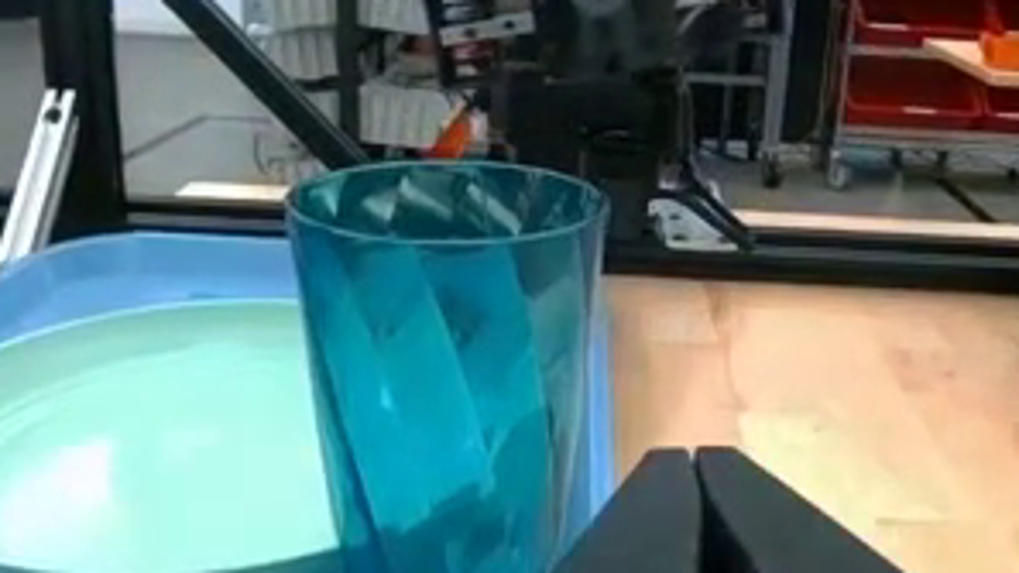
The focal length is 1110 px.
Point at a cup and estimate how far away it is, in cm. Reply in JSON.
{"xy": [447, 248], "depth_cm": 26.9}
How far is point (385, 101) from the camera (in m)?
2.693
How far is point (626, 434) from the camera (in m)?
0.523
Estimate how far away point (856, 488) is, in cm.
48.4
